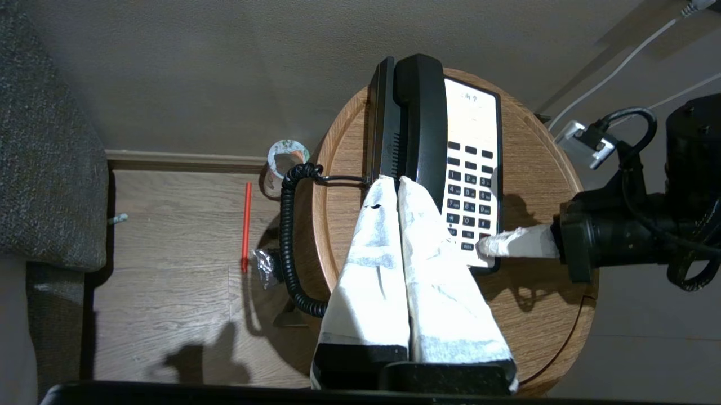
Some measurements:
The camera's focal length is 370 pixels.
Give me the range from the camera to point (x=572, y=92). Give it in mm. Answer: 730
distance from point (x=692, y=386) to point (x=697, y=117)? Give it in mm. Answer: 845
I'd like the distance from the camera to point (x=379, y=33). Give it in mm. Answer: 518
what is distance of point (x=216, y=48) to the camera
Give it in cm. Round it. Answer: 51
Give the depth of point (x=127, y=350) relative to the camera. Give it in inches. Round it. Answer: 30
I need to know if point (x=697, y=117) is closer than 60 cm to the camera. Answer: yes
